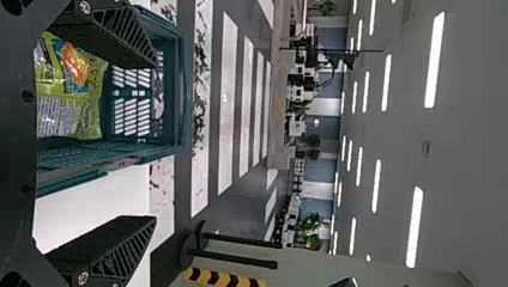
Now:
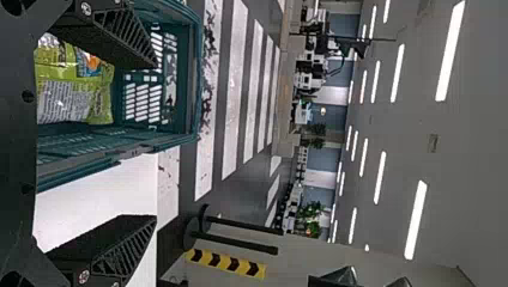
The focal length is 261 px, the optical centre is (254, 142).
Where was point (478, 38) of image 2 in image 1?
[460, 46]
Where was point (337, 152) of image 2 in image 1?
[333, 162]
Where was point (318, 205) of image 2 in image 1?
[316, 216]
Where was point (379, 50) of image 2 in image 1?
[367, 61]
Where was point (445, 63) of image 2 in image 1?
[431, 71]
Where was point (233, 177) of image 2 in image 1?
[229, 192]
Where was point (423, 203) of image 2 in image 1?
[421, 210]
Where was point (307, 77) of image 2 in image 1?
[299, 89]
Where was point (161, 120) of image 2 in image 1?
[150, 133]
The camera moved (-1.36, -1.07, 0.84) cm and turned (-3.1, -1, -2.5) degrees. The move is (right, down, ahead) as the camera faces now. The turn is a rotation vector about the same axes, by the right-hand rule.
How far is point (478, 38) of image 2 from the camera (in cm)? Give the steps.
In image 1: (460, 46)
Lens distortion: small
Corrected for the turn = (460, 46) rotated by (3.1, 1, 2.5) degrees = (476, 38)
Disparity in x = 476 - 478 = -2 px, too small to triangulate
Depth by eye ≈ 282.2 cm
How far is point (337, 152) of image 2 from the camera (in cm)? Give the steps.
In image 1: (333, 162)
Lens distortion: small
Corrected for the turn = (333, 162) rotated by (3.1, 1, 2.5) degrees = (337, 151)
Disparity in y = 151 - 152 = -1 px, too small to triangulate
Depth by eye ≈ 1386.4 cm
